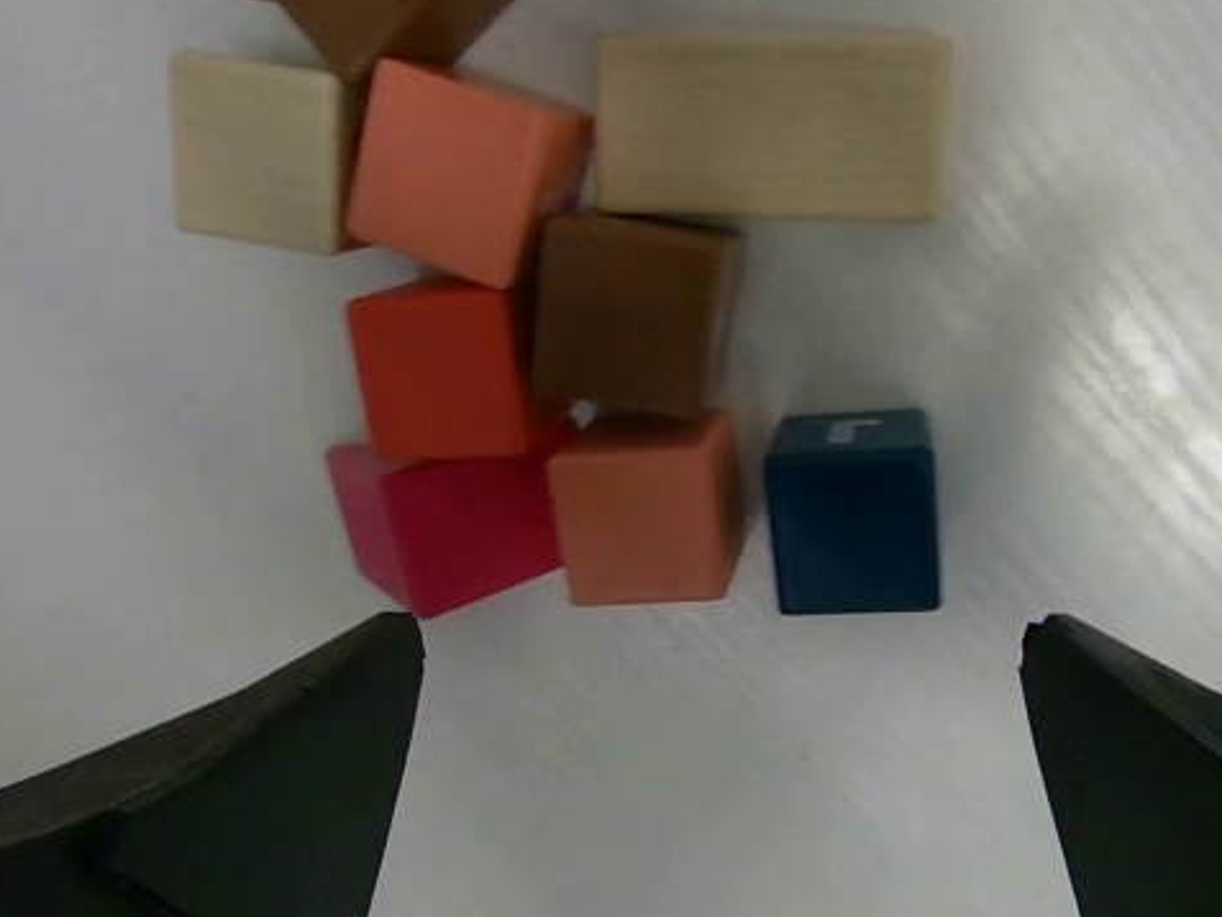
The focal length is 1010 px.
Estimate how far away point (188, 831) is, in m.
0.085
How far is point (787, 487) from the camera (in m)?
0.171
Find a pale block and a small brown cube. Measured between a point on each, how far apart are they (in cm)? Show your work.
Pale block: pixel (746, 126), depth ≈ 16.9 cm
Small brown cube: pixel (631, 293), depth ≈ 16.6 cm
Difference across the image ≈ 3.4 cm
Depth difference = 16.9 - 16.6 = 0.3 cm
Distance = √(difference across the image² + depth difference²) = √(3.4² + 0.3²) = 3.4 cm
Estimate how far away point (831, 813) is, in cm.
22.8
